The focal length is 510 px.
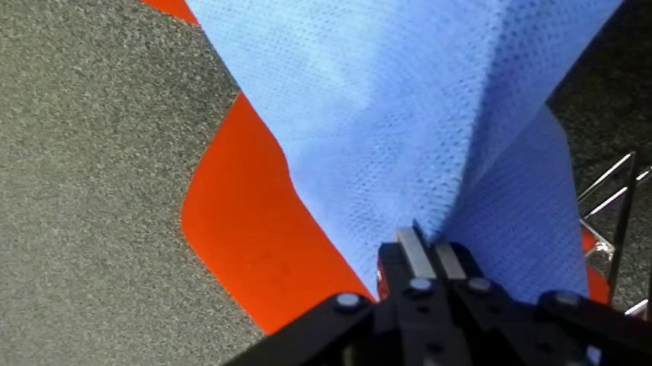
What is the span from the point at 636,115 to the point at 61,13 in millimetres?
1447

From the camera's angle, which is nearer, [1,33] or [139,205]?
[139,205]

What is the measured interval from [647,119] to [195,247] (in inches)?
29.43

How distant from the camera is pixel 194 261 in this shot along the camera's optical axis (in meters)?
1.474

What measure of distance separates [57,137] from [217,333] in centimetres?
81.1

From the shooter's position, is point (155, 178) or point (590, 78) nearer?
point (590, 78)

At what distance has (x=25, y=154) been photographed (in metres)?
1.758

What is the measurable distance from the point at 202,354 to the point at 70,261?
0.624 metres

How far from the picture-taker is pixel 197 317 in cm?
153.9

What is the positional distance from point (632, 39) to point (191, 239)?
0.757 m

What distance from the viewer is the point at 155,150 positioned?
1.428 metres

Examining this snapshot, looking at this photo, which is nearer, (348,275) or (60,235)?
(348,275)

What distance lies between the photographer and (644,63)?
0.817 m

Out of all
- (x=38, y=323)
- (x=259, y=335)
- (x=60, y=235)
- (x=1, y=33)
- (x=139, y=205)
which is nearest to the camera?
(x=259, y=335)

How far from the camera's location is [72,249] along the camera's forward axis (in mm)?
1771

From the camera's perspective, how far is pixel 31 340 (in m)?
2.122

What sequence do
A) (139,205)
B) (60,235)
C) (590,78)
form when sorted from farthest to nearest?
(60,235), (139,205), (590,78)

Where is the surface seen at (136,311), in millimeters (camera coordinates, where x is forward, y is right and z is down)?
(1685, -631, 431)

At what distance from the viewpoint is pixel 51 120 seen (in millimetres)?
1624

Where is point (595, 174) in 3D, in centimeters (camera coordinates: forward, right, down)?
(89.2, 46.6, -1.4)

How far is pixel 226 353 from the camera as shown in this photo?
151.7cm

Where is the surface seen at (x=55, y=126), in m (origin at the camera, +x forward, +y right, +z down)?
(1.623, -0.858, -0.178)

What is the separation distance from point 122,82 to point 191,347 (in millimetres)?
828
